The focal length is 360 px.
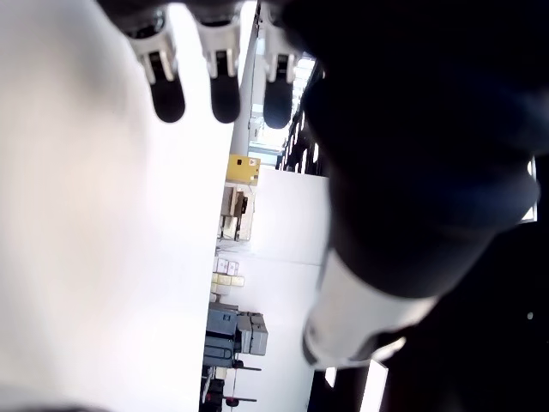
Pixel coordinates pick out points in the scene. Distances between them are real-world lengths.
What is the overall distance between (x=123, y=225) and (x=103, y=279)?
0.090 feet

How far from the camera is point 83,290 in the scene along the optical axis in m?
0.107

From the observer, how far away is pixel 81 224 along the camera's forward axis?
102 mm

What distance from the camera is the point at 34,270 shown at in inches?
2.94

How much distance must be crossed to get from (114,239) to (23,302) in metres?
0.066

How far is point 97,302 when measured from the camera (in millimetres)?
119

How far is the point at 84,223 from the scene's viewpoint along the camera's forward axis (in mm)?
104

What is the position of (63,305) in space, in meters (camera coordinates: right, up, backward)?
(-0.064, -0.030, -0.091)

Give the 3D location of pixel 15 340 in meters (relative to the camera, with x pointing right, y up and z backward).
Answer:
(-0.064, -0.033, -0.063)

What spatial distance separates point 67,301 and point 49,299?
12 millimetres

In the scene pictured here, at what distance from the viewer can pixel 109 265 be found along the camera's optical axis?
0.130 m

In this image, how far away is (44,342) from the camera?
0.078 m

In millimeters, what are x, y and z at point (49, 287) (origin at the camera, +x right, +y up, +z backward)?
(-63, -22, -83)

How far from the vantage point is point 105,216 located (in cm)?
12.1

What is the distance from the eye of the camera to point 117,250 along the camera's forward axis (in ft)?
0.451
